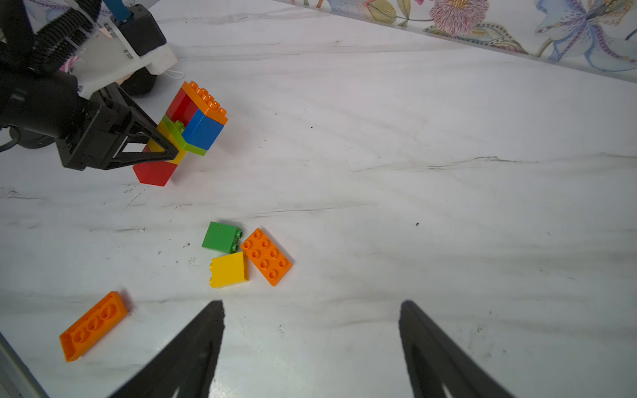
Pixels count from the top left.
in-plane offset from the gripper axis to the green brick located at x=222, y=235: 11 cm to the left, 9 cm down
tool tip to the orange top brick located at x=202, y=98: 27 cm
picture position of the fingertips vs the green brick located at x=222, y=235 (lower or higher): lower
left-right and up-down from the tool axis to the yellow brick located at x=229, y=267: 10 cm to the left, 11 cm down
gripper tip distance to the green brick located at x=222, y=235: 22 cm
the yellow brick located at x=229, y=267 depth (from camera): 26 cm
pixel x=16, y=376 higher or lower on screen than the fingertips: lower
